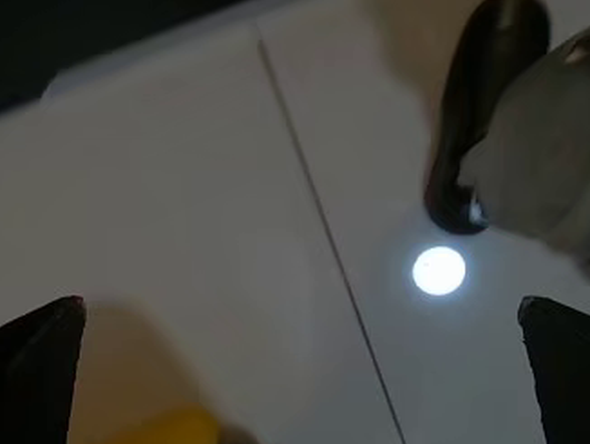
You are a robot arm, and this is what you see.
[request] Is it pixel (458, 22) or pixel (73, 327) that's closer to the camera?
[reply] Pixel (73, 327) is in front.
[request] I'd like the distance from the camera to pixel (129, 171). A rough figure will do.
[reply] 26 inches.
[request] How far off is pixel (35, 124) from pixel (458, 22)? A rough figure will do.
[reply] Just about 15 inches.
[request] Not the pixel distance, the real one: how far is pixel (406, 138) from pixel (129, 171)? A rough figure will do.
[reply] roughly 10 inches
